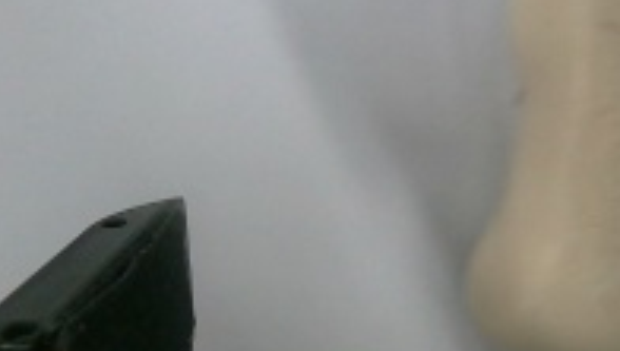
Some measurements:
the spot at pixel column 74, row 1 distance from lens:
17.0 cm
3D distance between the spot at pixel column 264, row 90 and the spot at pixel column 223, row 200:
2.9 cm
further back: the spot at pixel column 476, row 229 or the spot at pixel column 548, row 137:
the spot at pixel column 476, row 229
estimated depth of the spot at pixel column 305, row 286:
17.4 cm
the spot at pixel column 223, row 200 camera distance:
17.3 cm
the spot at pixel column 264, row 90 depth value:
16.7 cm
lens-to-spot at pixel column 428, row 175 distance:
16.4 cm
